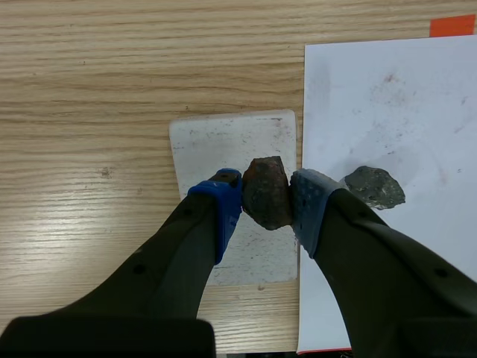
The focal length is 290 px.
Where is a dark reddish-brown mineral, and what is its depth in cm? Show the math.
Position in the image: (265, 190)
Opposite edges: (261, 158), (269, 229)
Apparent span = sqrt((269 - 261)^2 + (229 - 158)^2) = 71 px
Physical span ≈ 3.3 cm
Depth = focal length * physical span / apparent span = 290 * 3.3 / 71 = 13.5 cm
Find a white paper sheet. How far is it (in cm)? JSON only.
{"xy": [391, 104], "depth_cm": 14.9}
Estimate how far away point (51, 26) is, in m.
0.138
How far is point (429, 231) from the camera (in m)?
0.177
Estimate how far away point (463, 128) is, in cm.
15.4
